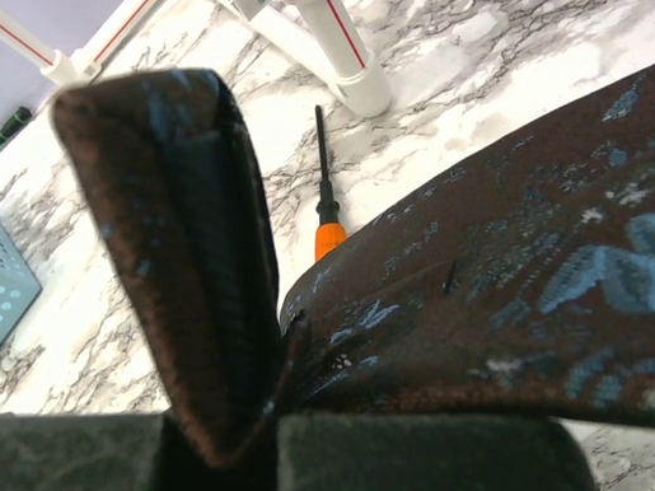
nearer item, the spot at 183,406 vs the spot at 403,440 = the spot at 403,440
distance from camera to the spot at 422,168 = 14.0 inches
the spot at 440,19 camera range = 15.7 inches
the spot at 471,82 camera distance = 14.4 inches
the spot at 440,19 / the spot at 270,183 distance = 7.3 inches
